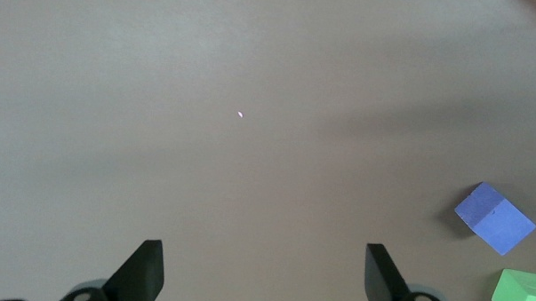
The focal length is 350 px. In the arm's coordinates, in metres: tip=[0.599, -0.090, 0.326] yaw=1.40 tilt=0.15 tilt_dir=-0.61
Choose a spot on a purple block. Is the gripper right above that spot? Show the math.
Purple block: pixel (490, 215)
Going straight down, the gripper lands at: (293, 123)
Offset right in the picture ≈ 0.258 m
Offset up in the picture ≈ -0.113 m
Picture right, in the arm's axes = (cos(yaw), sin(yaw)) = (cos(1.40), sin(1.40)) = (0.170, 0.985)
Picture up, in the arm's axes = (-sin(yaw), cos(yaw)) = (-0.985, 0.170)
Move = offset right × picture right + offset up × picture up = 0.258 × (0.170, 0.985) + (-0.113) × (-0.985, 0.170) = (0.155, 0.235) m
Goal = tip + move = (0.599, -0.090) + (0.155, 0.235) = (0.754, 0.145) m
Length of the move = √(0.155² + 0.235²) = 0.282 m
Lined up (within 0.02 m)? 0.282 ≥ 0.02, so no
